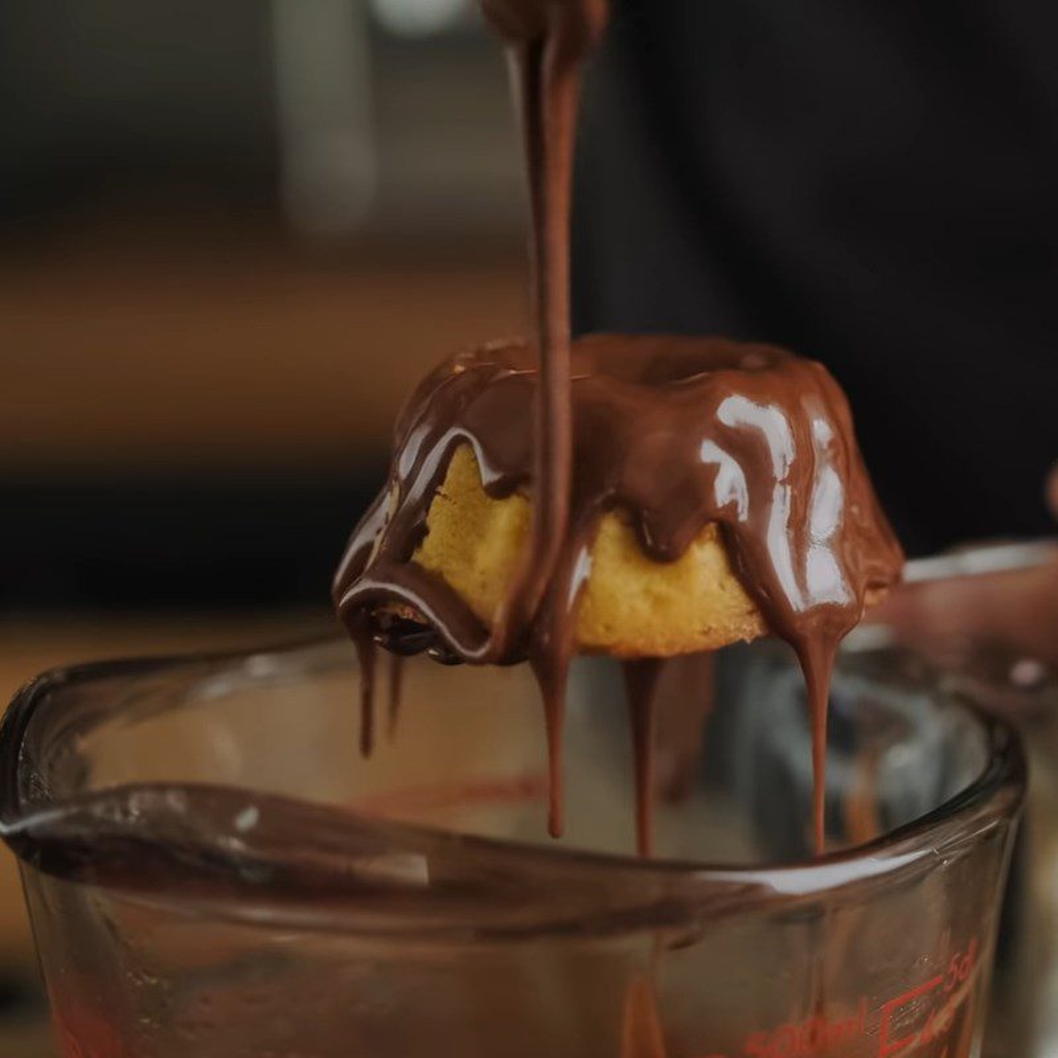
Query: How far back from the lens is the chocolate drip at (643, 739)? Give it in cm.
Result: 32.0cm.
